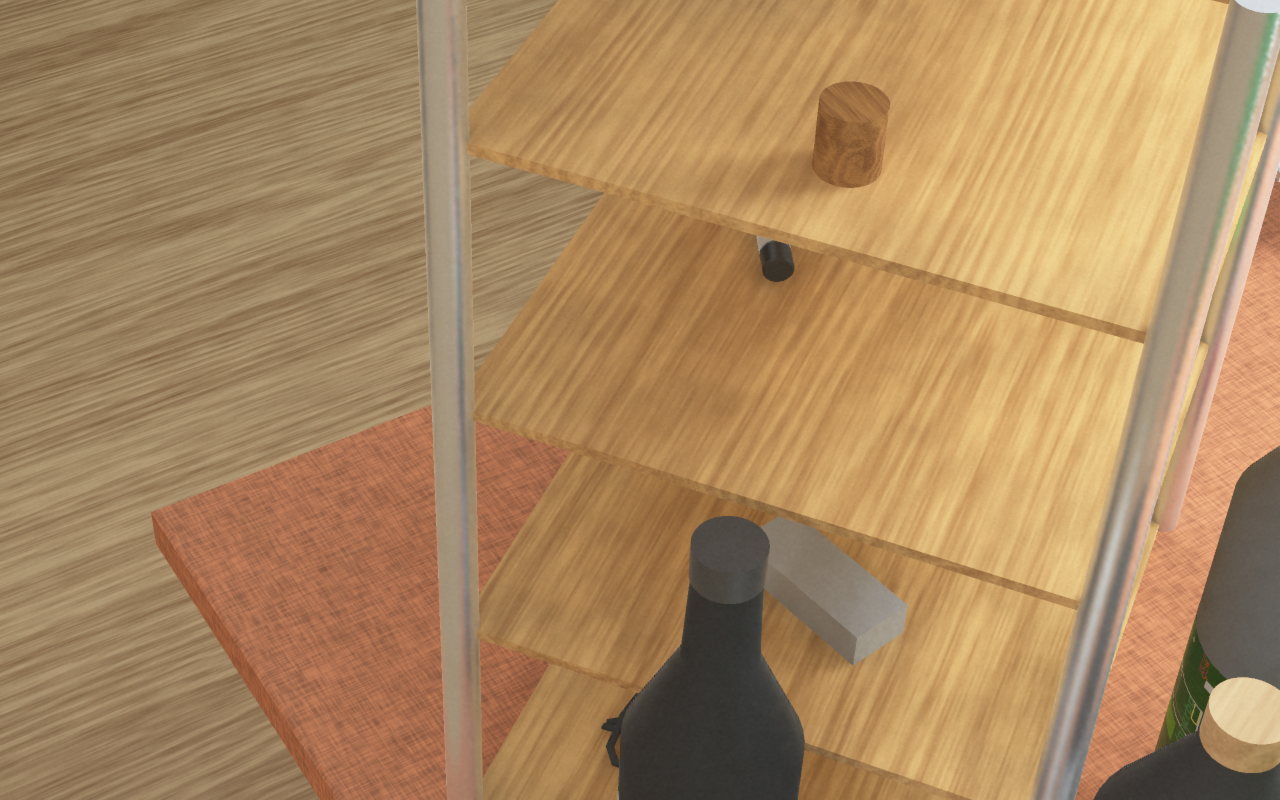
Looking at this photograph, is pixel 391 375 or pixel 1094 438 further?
pixel 391 375

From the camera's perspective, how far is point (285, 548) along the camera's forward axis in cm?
124.1

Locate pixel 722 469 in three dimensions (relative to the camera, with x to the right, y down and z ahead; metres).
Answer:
(0.033, 0.028, 0.901)

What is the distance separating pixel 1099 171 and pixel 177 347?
165.6 centimetres

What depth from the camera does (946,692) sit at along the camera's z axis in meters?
0.997

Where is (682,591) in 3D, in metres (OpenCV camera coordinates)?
(0.020, 0.089, 1.036)

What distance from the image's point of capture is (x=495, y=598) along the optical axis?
1029mm

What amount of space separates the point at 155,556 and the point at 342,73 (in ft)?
2.700

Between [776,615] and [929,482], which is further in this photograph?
[776,615]

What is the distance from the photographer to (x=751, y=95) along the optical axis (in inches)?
33.79

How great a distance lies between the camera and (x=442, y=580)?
38.86 inches

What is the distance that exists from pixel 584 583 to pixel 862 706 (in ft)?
0.470

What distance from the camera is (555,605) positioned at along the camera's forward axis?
102.7 cm

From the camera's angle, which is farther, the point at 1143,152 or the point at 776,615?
the point at 776,615

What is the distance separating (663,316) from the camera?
0.970 meters

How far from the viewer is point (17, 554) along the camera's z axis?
212.2 centimetres

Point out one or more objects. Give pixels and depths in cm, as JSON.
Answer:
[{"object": "cylinder", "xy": [850, 134], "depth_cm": 80.1}]

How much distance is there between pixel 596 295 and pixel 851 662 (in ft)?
0.665
